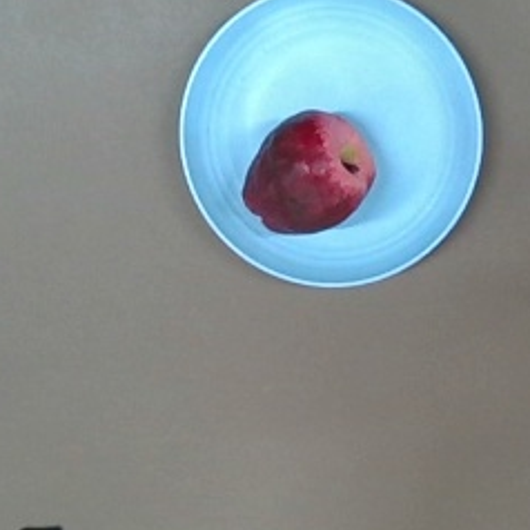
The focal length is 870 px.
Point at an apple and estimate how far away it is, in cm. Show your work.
Pixel: (315, 168)
Edge pixels: (263, 220), (355, 129)
Size in pixels = √((355 - 263)² + (220 - 129)²) = 129 px
Real size ≈ 8.2 cm
Distance = focal length × real size / size in pixels = 870 × 8.2 / 129 = 55.3 cm
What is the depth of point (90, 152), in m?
0.60
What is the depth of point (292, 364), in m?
0.63
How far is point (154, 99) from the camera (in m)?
0.59
